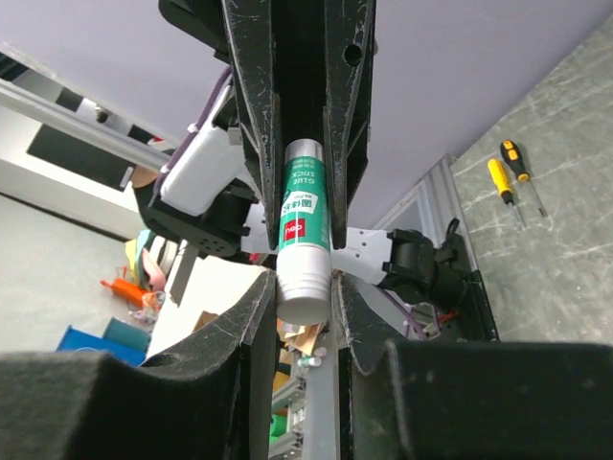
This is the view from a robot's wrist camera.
(1) what depth is pixel (306, 238) at
In mm, please. No need to be exact. Write numbers in words.
Solution: One hundred fifty-three millimetres.
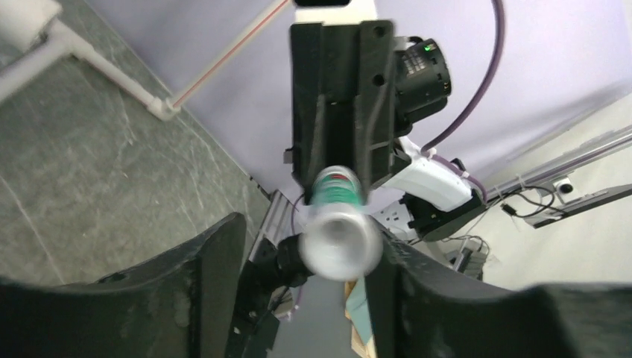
(2) what depth is pixel (608, 78) at
In mm, please. No need to be exact. Write numbers in words.
Solution: Seven hundred thirty-four millimetres.
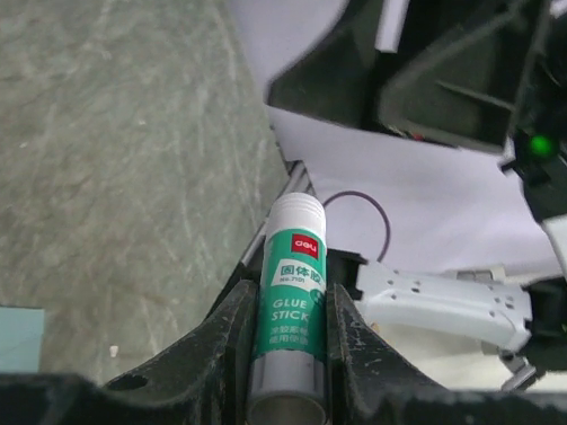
(3) what depth is pixel (514, 276) at
In mm, please. No need to be exact. Write numbers in words.
Solution: Eight hundred twenty-three millimetres.
